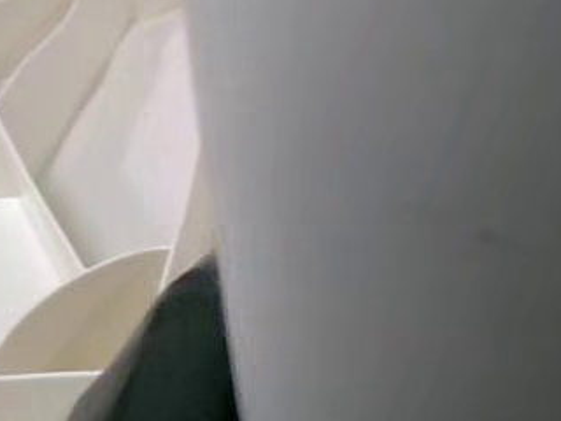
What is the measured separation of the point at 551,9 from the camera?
47 millimetres

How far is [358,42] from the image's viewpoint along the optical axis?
2.01 inches

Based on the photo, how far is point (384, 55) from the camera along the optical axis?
51 millimetres

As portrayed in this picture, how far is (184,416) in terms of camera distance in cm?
5.8

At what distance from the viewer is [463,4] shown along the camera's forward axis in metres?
0.05

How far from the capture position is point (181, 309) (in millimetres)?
67
